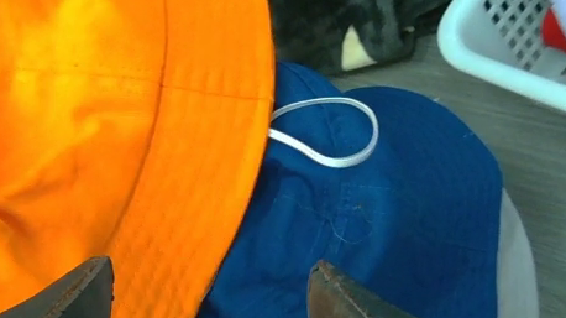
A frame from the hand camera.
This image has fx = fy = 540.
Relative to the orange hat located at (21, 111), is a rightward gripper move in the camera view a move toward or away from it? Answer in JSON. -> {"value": "away from"}
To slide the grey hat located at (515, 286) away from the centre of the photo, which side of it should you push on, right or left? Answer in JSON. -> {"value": "left"}
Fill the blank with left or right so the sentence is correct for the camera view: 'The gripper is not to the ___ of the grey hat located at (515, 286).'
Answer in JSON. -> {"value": "right"}
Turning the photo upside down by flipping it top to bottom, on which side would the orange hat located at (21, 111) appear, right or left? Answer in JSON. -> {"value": "left"}
